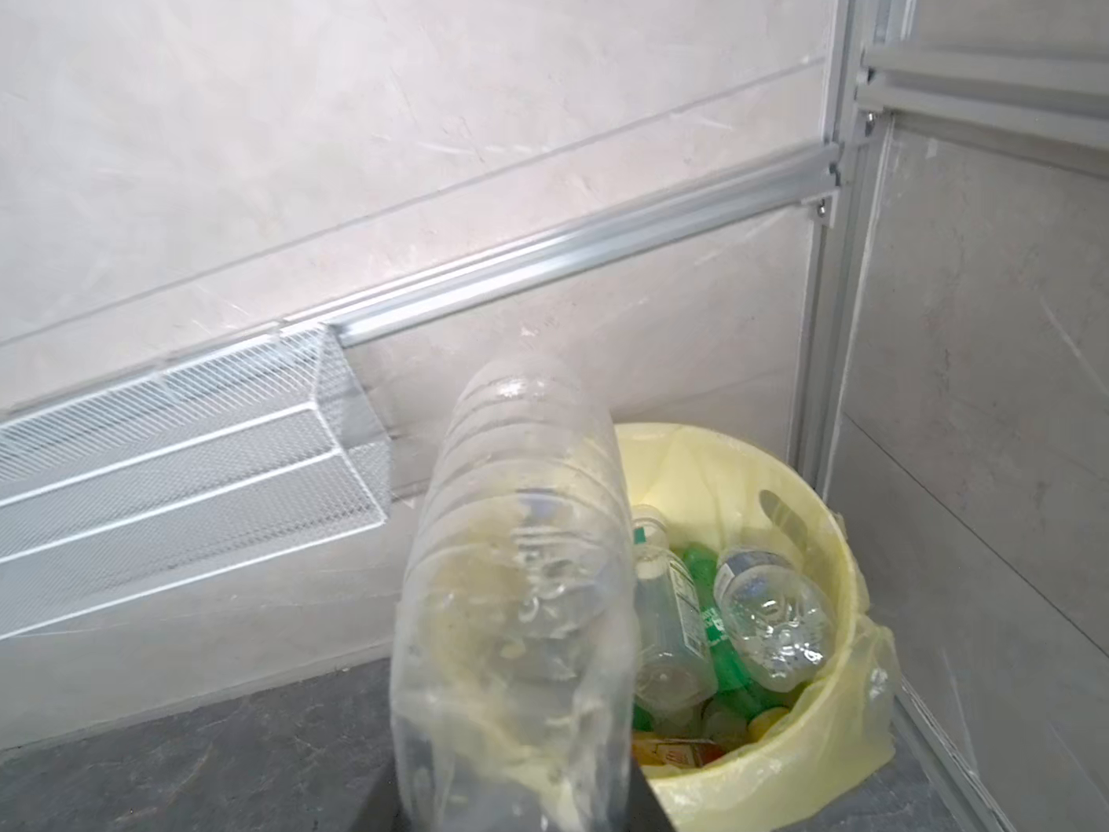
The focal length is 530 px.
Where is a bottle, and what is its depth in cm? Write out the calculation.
Position in the image: (776, 610)
Opposite edges: (730, 637), (819, 589)
Span in the image = sqrt((819 - 730)^2 + (637 - 589)^2) = 101 px
Actual span: about 5.6 cm
Depth = focal length * actual span / span in the image = 530 * 5.6 / 101 = 29.4 cm
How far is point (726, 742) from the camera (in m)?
0.383
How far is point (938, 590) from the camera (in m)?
0.481
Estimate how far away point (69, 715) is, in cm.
74.4
